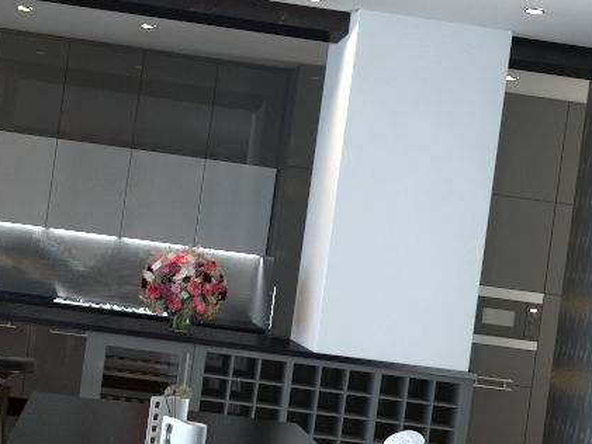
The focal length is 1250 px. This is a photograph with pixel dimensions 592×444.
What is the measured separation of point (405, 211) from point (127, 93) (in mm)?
3282

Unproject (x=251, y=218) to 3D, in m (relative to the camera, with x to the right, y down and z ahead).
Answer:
(-0.37, -0.03, 10.07)

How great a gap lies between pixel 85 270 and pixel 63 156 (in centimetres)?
100

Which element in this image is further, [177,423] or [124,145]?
[124,145]

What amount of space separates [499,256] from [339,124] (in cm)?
279

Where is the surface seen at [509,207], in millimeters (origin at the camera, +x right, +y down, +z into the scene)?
(1668, -114, 9963)

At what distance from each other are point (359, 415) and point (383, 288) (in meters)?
0.80

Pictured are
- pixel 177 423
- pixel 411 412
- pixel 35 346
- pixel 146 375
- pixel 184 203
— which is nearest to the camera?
pixel 177 423

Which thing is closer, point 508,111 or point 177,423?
point 177,423

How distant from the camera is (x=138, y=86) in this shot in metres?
9.95

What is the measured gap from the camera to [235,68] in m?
10.1

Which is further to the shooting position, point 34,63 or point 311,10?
point 34,63

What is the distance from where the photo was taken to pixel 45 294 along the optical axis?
10173 millimetres

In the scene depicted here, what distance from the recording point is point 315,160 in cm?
836

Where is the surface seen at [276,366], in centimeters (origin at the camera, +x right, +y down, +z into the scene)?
(-12, 89, 774)

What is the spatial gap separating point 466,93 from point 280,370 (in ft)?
6.62

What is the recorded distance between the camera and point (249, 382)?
25.3 ft

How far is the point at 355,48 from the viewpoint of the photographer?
748 cm

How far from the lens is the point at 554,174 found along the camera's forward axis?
10018mm

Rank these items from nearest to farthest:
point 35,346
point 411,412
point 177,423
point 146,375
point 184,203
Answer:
1. point 177,423
2. point 146,375
3. point 411,412
4. point 35,346
5. point 184,203

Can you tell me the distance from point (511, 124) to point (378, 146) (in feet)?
9.07

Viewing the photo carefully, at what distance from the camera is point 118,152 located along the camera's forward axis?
32.5ft

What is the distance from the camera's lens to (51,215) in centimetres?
983
